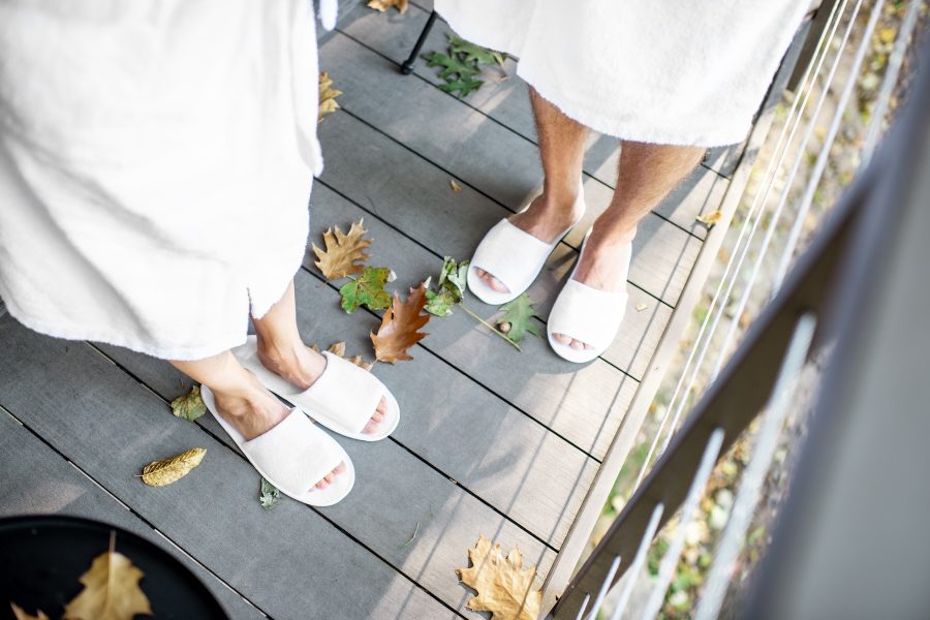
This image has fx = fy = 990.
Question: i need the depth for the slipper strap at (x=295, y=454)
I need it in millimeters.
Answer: The distance from the camera to the slipper strap at (x=295, y=454) is 1356 millimeters.

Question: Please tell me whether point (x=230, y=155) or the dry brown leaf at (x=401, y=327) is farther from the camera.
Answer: Of the pair point (x=230, y=155) and the dry brown leaf at (x=401, y=327), the one farther out is the dry brown leaf at (x=401, y=327).

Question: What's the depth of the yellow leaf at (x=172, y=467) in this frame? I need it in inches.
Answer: The z-distance from the camera to the yellow leaf at (x=172, y=467) is 53.3 inches.

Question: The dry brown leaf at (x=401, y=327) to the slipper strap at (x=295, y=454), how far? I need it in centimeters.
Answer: The estimated distance from the slipper strap at (x=295, y=454) to the dry brown leaf at (x=401, y=327) is 25.5 centimeters.

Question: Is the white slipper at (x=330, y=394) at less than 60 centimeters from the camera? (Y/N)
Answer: N

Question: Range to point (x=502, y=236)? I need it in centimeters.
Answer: The range from the camera to point (x=502, y=236) is 153.4 centimeters.

